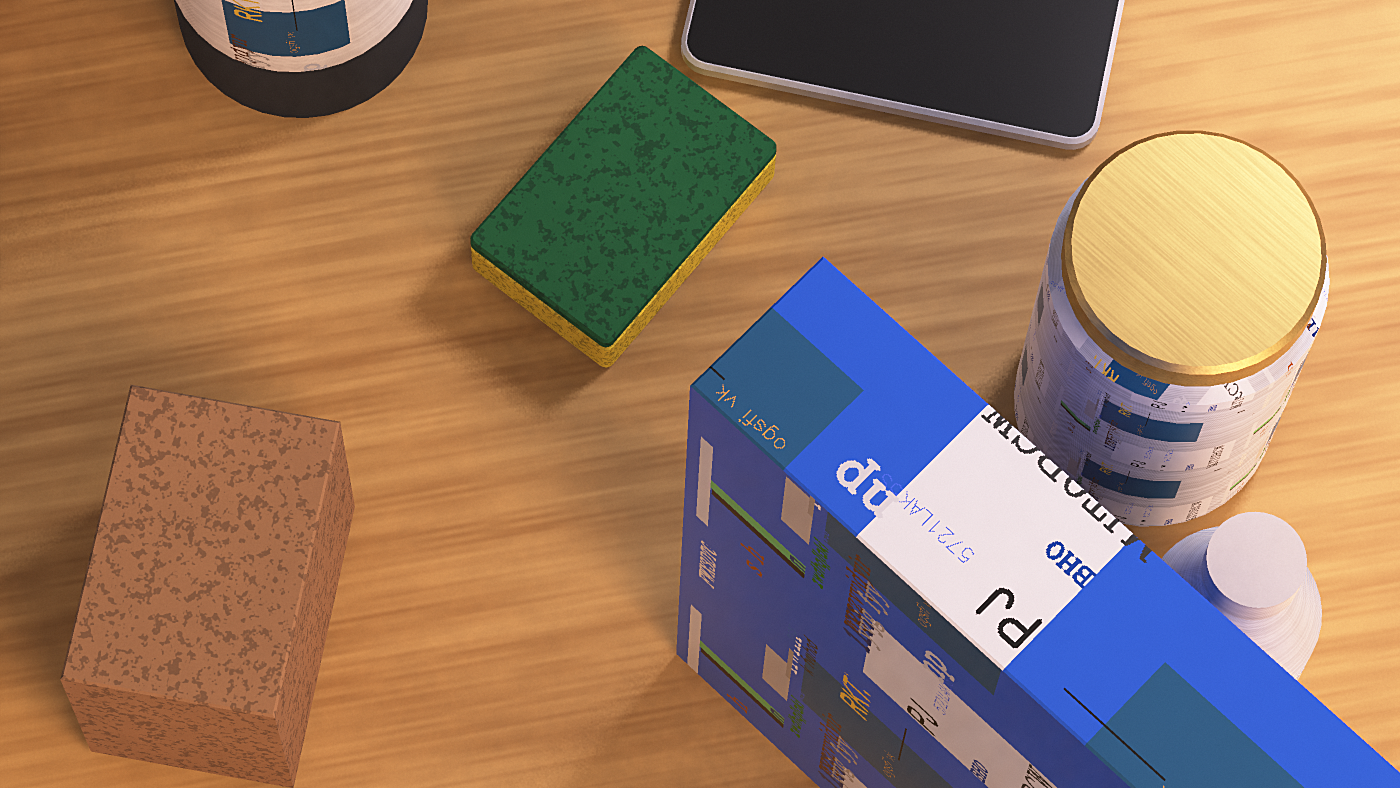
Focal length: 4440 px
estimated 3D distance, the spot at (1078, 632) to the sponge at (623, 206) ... 1.1ft
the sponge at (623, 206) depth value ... 5.0ft
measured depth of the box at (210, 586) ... 4.6ft
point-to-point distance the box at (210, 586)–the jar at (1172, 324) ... 1.0ft
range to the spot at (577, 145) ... 5.0ft
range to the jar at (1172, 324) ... 4.5ft
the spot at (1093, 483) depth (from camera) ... 4.8ft
